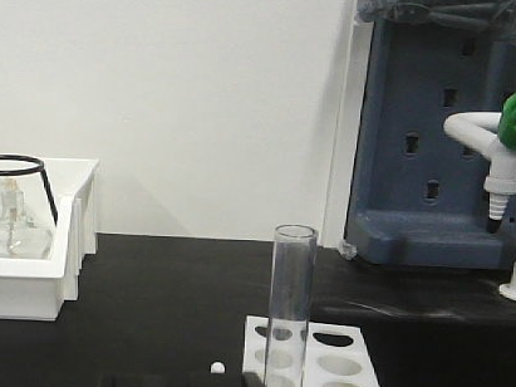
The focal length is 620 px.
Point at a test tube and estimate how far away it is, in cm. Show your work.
Position in the image: (293, 253)
Edge pixels: (269, 320), (307, 323)
Apparent size = sqrt((307 - 269)^2 + (323 - 320)^2) = 38 px
Actual size ≈ 1.9 cm
Depth = focal length * actual size / apparent size = 620 * 1.9 / 38 = 31.0 cm
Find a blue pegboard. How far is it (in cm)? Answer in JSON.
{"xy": [418, 200], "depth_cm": 76.4}
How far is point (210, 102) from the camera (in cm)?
76.5
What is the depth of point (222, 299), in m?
0.639
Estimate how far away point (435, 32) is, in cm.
69.8
